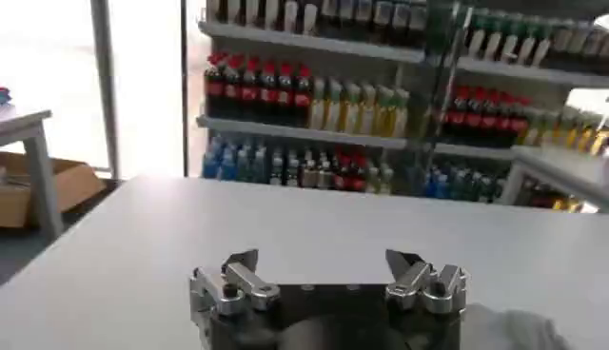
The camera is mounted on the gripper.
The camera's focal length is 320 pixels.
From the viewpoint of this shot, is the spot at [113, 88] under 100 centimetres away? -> no
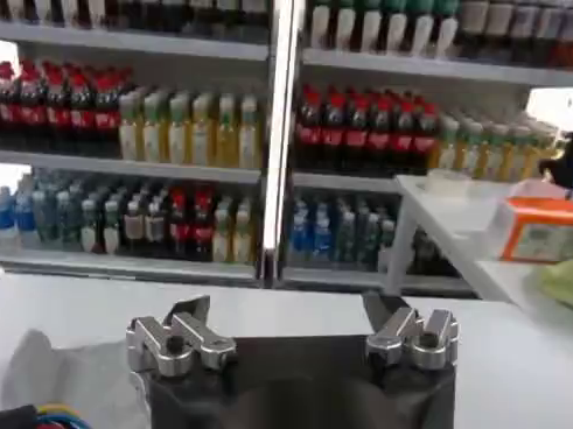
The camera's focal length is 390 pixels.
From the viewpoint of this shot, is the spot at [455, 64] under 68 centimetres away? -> no
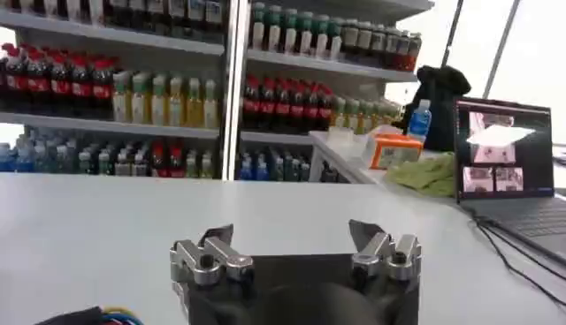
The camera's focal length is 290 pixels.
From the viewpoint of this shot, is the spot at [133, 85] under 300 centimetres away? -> yes
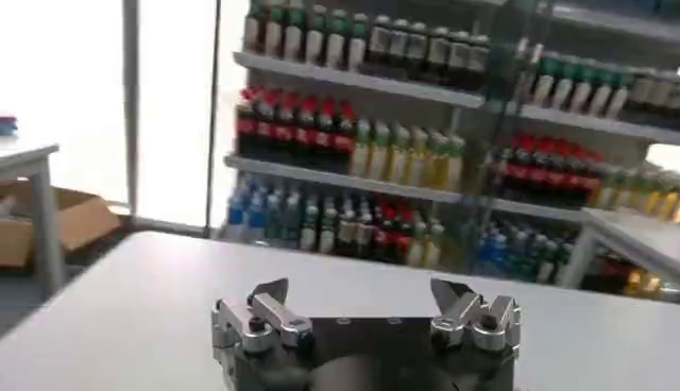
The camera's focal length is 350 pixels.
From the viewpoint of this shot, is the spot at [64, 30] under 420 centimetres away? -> yes
